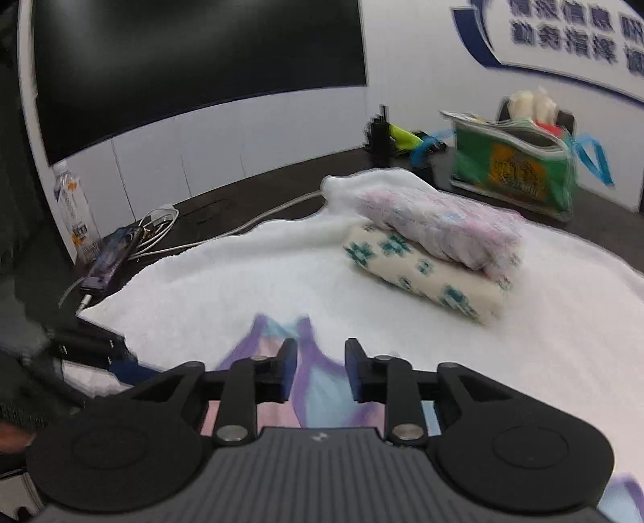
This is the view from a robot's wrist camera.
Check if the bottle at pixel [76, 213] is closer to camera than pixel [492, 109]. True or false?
True

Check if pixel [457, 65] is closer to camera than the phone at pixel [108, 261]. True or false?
False

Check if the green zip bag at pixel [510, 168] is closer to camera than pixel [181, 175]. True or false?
True

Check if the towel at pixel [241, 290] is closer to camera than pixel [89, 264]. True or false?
True

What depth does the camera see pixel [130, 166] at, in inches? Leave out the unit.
57.8

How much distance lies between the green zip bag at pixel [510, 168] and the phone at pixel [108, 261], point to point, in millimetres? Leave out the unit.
750

